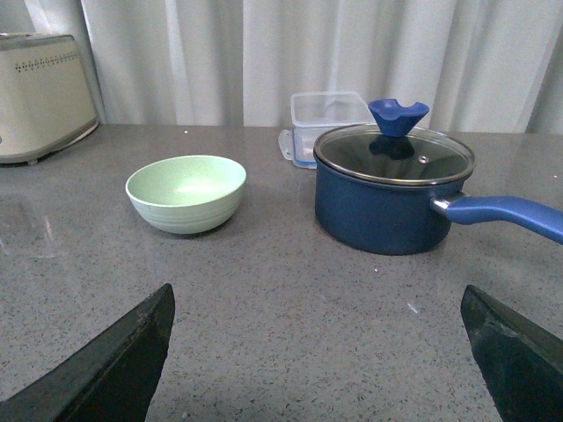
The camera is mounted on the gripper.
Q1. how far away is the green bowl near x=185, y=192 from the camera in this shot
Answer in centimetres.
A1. Relative to the camera, the green bowl near x=185, y=192 sits at a depth of 45.8 centimetres.

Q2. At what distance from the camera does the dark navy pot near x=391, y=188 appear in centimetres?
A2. The picture puts the dark navy pot near x=391, y=188 at a depth of 32.1 centimetres.

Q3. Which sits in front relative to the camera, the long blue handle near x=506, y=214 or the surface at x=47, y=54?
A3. The nearer to the camera, of the long blue handle near x=506, y=214 and the surface at x=47, y=54, is the long blue handle near x=506, y=214.

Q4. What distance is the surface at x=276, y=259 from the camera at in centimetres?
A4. As far as I can tell, the surface at x=276, y=259 is 36.4 centimetres from the camera.

